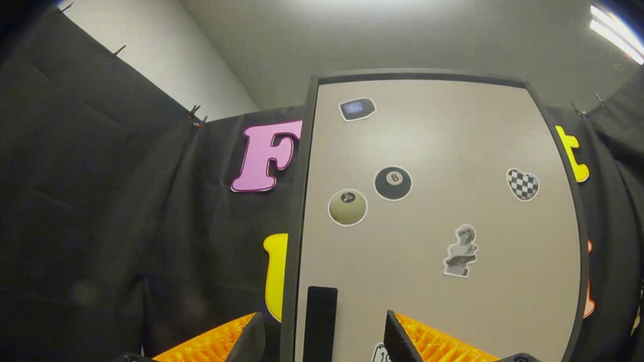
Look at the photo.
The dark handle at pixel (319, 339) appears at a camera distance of 216 millimetres.
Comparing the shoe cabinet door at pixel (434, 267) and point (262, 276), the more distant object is point (262, 276).
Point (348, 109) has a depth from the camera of 354 millimetres.
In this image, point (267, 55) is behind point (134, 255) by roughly 1227 millimetres.
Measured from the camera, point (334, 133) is 340 millimetres away.
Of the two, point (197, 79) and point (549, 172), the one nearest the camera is point (549, 172).
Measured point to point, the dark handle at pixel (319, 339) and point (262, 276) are 526 millimetres apart.
